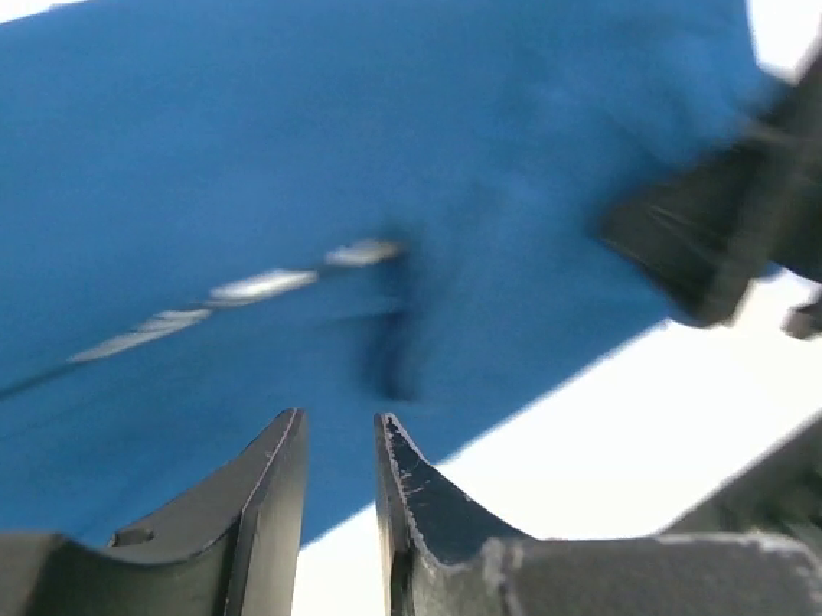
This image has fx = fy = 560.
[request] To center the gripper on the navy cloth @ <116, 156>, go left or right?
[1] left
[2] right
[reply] 1
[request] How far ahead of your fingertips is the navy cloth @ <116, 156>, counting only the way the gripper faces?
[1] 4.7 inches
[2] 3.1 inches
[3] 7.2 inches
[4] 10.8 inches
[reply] 2
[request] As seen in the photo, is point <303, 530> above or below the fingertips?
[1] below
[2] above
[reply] 1
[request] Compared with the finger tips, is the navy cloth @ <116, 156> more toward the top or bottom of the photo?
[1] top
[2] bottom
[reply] 1
